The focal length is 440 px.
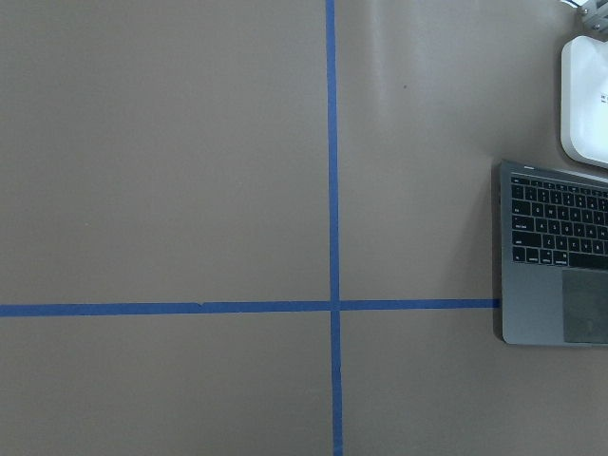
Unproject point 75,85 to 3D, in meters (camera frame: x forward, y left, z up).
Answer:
(0.412, 0.214, 0.136)

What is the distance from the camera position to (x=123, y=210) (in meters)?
0.408

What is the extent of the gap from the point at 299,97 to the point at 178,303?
0.247 m

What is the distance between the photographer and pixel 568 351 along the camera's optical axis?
20.51 inches

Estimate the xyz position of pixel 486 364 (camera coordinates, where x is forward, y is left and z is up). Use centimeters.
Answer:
(48.9, -20.3, -14.9)

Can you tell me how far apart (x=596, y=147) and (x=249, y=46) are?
1.473ft

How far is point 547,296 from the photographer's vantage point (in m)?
0.515

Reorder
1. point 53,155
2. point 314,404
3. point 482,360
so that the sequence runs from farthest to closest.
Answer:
point 482,360 > point 314,404 > point 53,155

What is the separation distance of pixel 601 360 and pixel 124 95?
2.021ft

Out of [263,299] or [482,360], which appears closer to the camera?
[263,299]

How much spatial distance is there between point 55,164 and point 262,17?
259 millimetres

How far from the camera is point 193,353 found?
0.407 m

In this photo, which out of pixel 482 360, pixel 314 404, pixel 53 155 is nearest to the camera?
pixel 53 155

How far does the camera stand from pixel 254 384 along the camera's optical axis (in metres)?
0.418

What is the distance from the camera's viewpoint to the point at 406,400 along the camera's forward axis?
457 mm

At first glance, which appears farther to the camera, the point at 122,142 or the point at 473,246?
the point at 473,246

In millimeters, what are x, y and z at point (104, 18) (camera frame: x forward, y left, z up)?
(428, 194, 206)

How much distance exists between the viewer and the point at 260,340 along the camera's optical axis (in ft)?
1.397

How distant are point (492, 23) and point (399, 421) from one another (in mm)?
493

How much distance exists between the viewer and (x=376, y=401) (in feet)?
1.471

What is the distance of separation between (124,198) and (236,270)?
0.123 metres

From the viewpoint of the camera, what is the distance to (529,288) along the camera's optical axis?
0.510m

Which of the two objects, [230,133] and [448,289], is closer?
[230,133]
